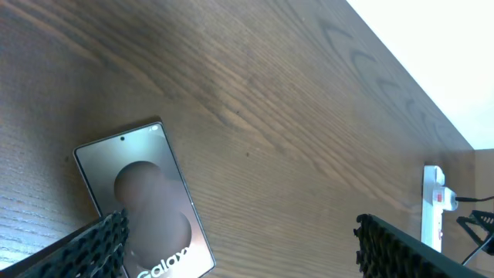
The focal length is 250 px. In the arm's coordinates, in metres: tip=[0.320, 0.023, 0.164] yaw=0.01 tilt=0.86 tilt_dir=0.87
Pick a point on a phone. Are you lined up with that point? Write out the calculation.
Phone: at (127, 164)
Going straight down, the gripper lands at: (138, 199)
Gap right in the image ≈ -0.011 m
Gap up in the image ≈ 0.030 m
Image right, in the arm's axes = (cos(yaw), sin(yaw)) = (cos(0.01), sin(0.01)) = (1.000, 0.010)
Image up, in the arm's axes = (-sin(yaw), cos(yaw)) = (-0.010, 1.000)
Move = gap right * image right + gap up * image up = -0.011 * (1.000, 0.010) + 0.030 * (-0.010, 1.000) = (-0.011, 0.030) m
New position = tip + move = (0.320, 0.023) + (-0.011, 0.030) = (0.309, 0.053) m
Distance to move = sqrt((-0.011)^2 + 0.030^2) = 0.032 m
Lined up (within 0.02 m)? 0.032 >= 0.02, so no
